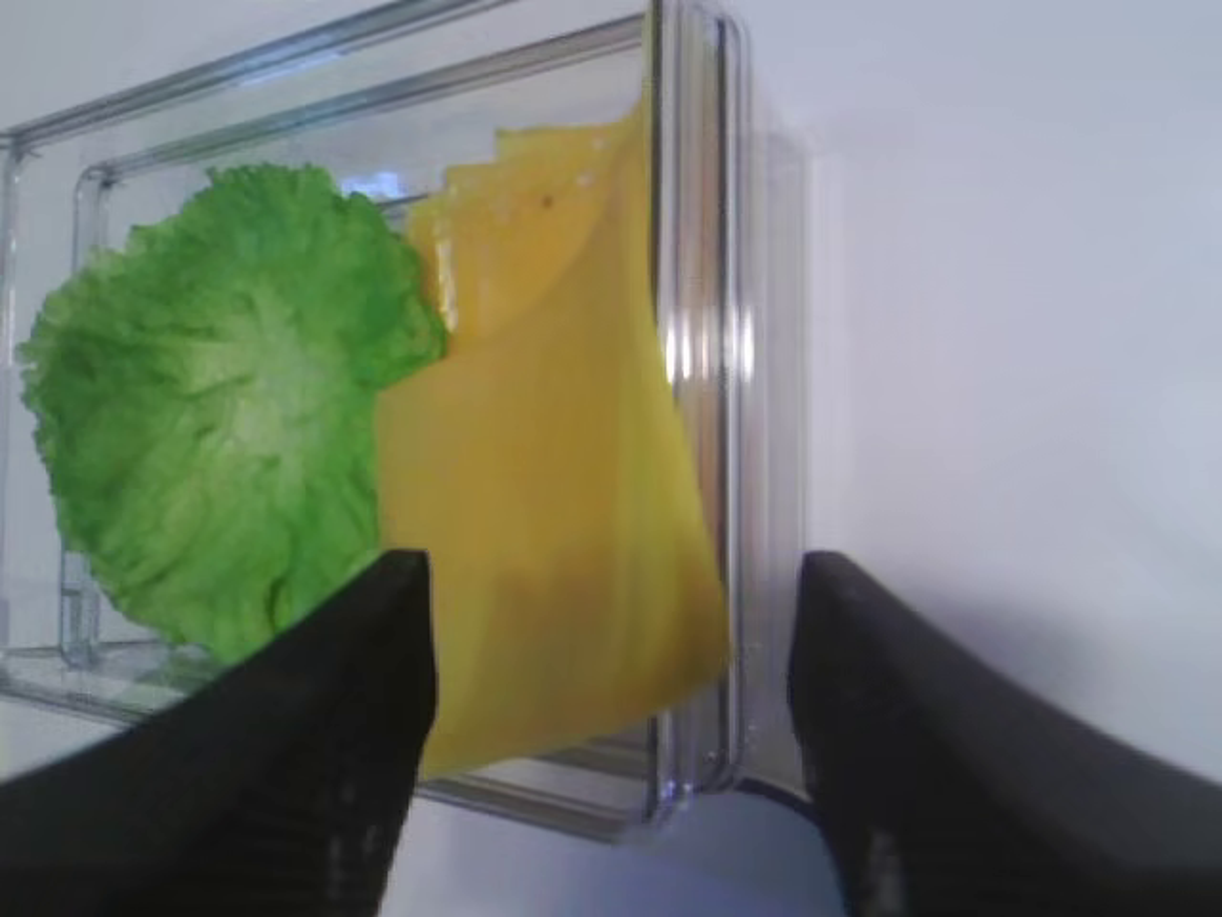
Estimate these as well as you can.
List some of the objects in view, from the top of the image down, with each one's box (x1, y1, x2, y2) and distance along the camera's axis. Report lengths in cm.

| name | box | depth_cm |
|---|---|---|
| clear plastic container | [0, 0, 802, 839] | 21.8 |
| yellow cloth | [376, 107, 729, 778] | 15.6 |
| green lettuce | [19, 164, 445, 661] | 23.9 |

